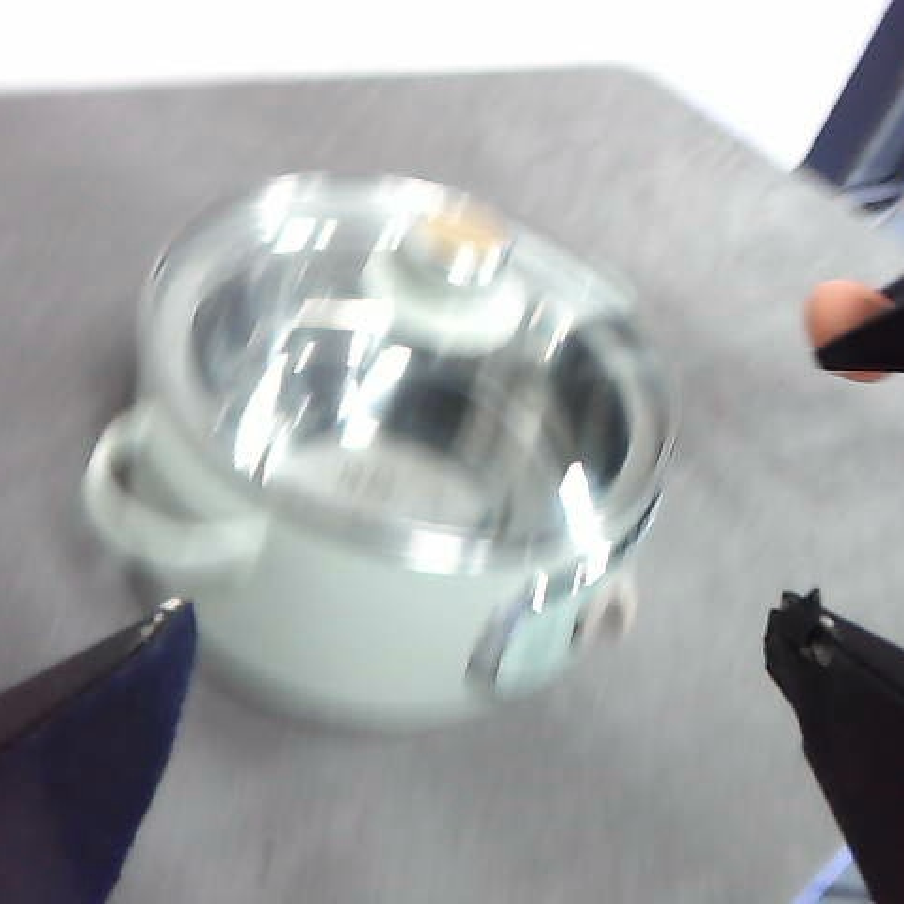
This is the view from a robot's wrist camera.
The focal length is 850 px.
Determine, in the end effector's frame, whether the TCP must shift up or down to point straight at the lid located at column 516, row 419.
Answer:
Down
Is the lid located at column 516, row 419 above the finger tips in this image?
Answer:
Yes
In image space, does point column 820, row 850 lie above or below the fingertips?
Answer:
Below
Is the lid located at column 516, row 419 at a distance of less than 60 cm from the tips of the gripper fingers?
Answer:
Yes
